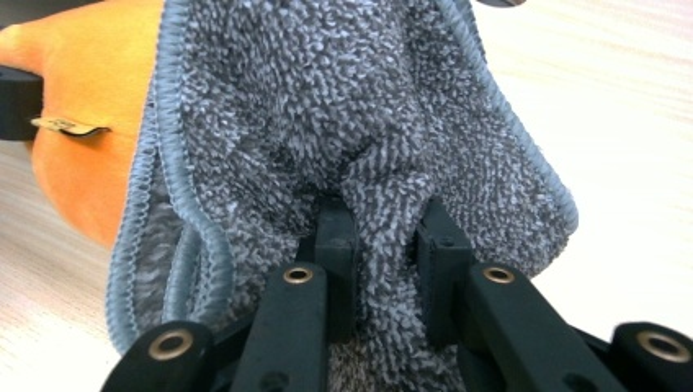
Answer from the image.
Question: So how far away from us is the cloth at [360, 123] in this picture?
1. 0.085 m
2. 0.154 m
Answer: 1

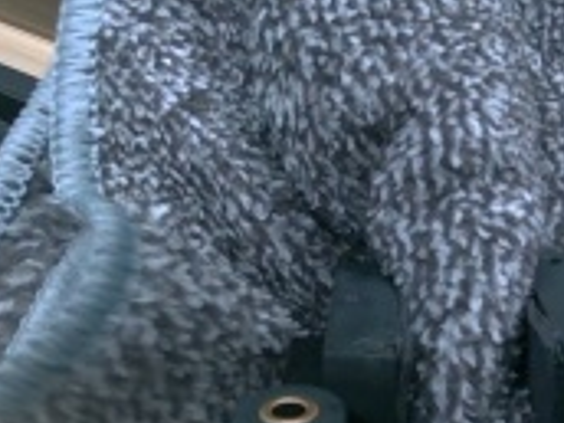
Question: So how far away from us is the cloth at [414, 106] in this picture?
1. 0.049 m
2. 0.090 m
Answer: 2

